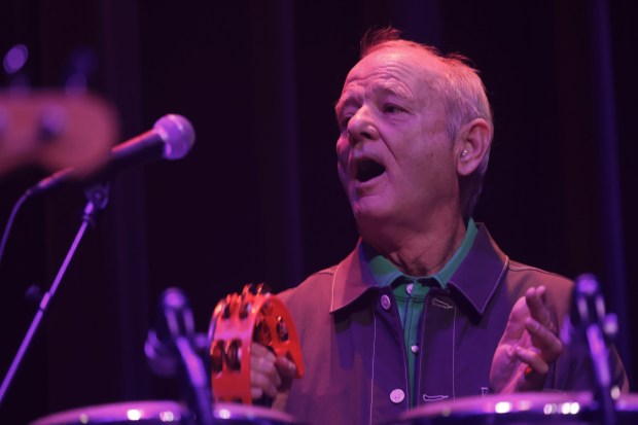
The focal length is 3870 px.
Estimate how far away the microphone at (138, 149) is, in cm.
407.9
